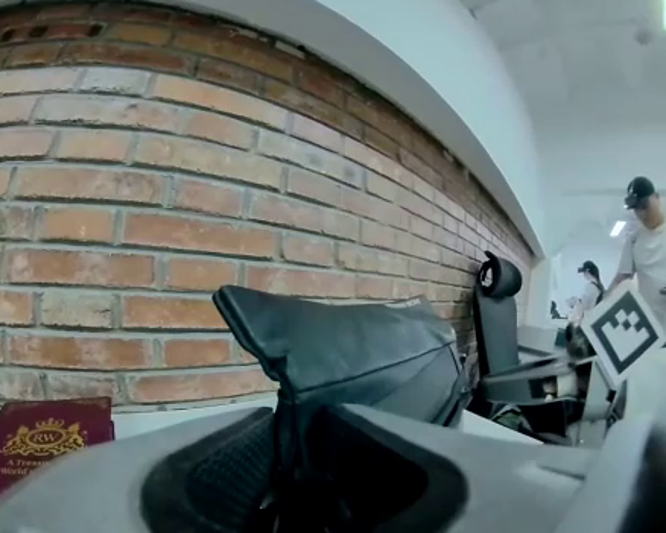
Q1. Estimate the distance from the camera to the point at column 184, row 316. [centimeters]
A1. 28.5 centimetres

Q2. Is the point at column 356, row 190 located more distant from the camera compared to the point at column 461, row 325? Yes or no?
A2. no

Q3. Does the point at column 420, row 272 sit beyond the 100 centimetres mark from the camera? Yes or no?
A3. no

